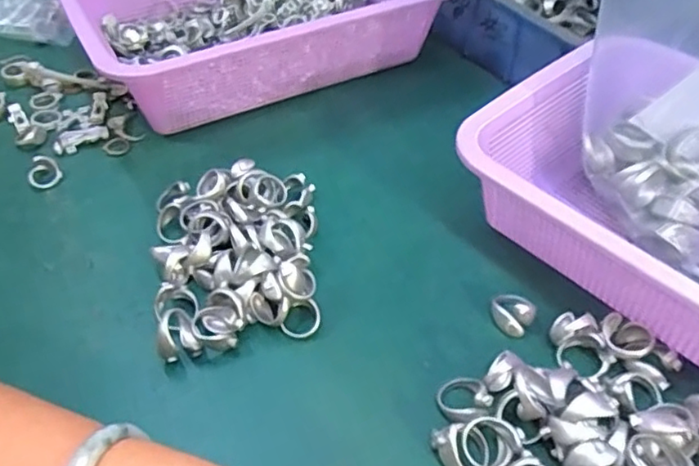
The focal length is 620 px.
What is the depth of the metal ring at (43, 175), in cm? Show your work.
Opposite edges: (26, 176), (63, 176)
True size ~ 2.7 cm
Apparent size = 63 - 26 = 37 px
Depth = focal length * true size / apparent size = 620 * 2.7 / 37 = 45.2 cm
